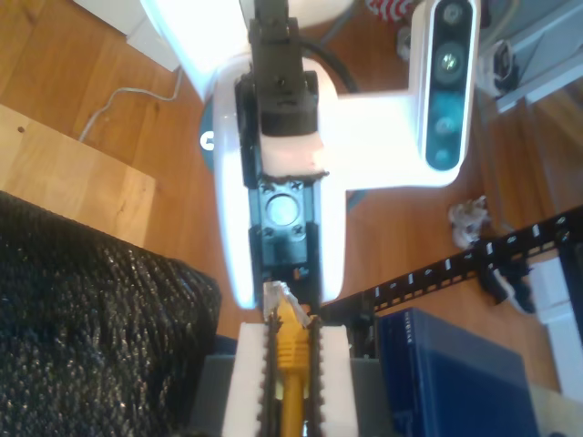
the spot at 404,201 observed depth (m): 2.6
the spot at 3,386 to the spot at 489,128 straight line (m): 3.2
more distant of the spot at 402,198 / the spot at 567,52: spot at 567,52
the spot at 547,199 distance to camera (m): 3.3
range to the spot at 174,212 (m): 1.7
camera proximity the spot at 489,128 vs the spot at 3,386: spot at 3,386
